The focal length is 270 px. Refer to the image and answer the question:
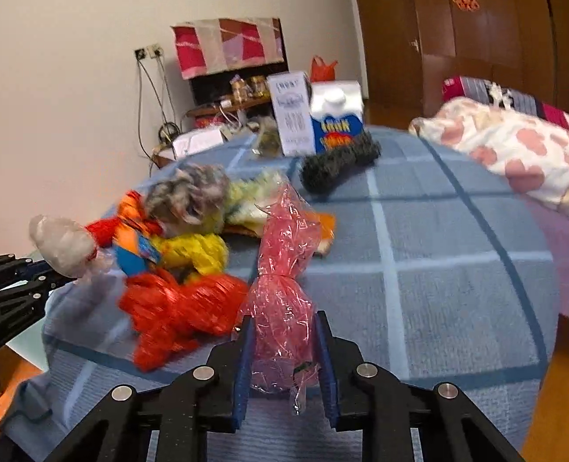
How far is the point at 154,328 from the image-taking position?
153 millimetres

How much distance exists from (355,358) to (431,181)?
0.937 ft

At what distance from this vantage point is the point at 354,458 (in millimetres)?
92

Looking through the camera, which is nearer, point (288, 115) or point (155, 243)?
point (155, 243)

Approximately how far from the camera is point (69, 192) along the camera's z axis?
1116mm

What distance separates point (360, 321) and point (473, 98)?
1.598 meters

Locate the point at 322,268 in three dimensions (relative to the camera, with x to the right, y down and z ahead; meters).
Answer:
(0.030, 0.030, 0.216)

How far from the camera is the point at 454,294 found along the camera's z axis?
6.41 inches

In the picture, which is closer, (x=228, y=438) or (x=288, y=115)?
(x=228, y=438)

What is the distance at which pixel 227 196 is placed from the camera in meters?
0.249

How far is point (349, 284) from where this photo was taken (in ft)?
0.647

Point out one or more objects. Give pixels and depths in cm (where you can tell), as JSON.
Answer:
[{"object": "bed", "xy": [549, 163]}, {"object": "yellow bag", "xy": [196, 251], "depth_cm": 20.8}, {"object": "white box", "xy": [291, 114], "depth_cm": 39.3}, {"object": "milk carton", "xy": [336, 118], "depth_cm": 35.8}, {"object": "clear bag", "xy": [64, 242]}, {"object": "pink plastic bag", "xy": [284, 273], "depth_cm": 13.5}]

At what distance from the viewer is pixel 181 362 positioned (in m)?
0.158

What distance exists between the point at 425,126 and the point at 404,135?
0.951 ft

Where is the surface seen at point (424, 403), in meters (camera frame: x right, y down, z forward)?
(0.041, 0.049, 0.060)

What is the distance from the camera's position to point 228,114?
4.659 feet

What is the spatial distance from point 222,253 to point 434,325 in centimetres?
16.8

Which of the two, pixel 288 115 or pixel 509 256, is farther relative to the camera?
pixel 288 115
